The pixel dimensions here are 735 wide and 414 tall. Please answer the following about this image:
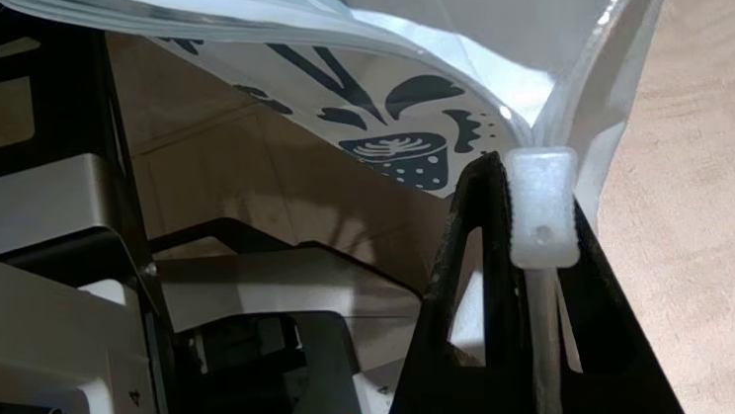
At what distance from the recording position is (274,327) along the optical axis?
0.79 metres

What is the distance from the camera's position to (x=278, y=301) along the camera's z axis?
783 millimetres

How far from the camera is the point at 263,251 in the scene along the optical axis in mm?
828

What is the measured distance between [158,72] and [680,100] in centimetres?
118.0

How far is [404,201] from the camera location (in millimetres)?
1065

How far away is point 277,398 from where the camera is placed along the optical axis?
78.0 cm

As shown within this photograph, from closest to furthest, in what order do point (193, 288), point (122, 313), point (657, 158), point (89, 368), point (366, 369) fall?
point (657, 158) → point (89, 368) → point (122, 313) → point (366, 369) → point (193, 288)

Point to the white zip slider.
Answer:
(543, 207)

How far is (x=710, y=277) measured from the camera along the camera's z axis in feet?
0.69

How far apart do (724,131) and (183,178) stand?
105.3 cm

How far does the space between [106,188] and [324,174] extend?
2.263ft

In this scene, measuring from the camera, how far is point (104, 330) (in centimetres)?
36.3

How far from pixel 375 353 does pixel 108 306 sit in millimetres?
408

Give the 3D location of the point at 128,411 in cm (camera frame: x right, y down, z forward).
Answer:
(-12.5, 10.9, 36.1)

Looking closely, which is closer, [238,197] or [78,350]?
[78,350]

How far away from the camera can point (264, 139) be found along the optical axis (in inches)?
45.71

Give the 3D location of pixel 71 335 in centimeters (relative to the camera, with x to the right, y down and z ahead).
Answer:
(-14.1, 6.2, 33.1)

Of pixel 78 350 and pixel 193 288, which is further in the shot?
pixel 193 288
